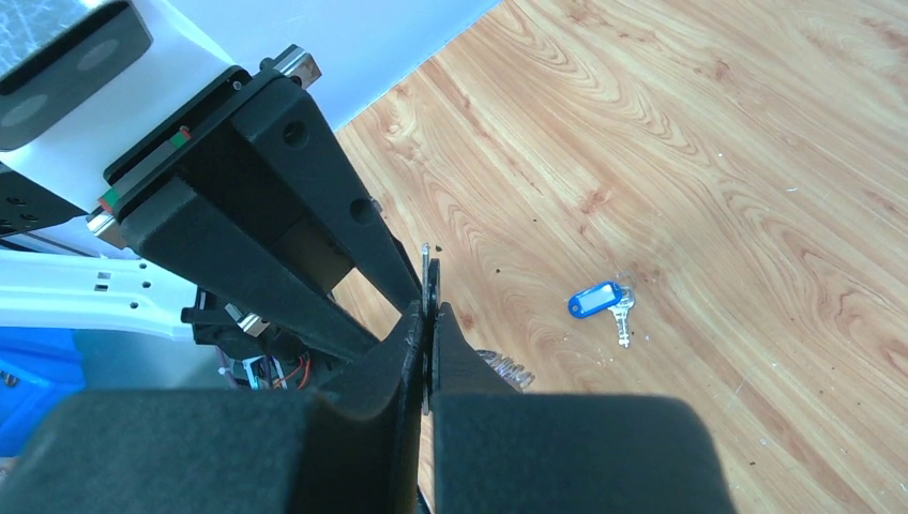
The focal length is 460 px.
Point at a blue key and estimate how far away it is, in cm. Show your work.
Pixel: (600, 297)
Edges: (568, 310), (621, 288)
Span in the image = sqrt((621 - 568)**2 + (310 - 288)**2) = 57 px
Real span ~ 4.9 cm
Depth = focal length * real span / span in the image = 460 * 4.9 / 57 = 39.5 cm
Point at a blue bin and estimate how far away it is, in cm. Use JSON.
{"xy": [39, 356], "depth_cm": 60.4}
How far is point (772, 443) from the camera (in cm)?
32.3
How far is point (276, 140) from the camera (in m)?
0.126
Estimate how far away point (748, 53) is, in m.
0.446
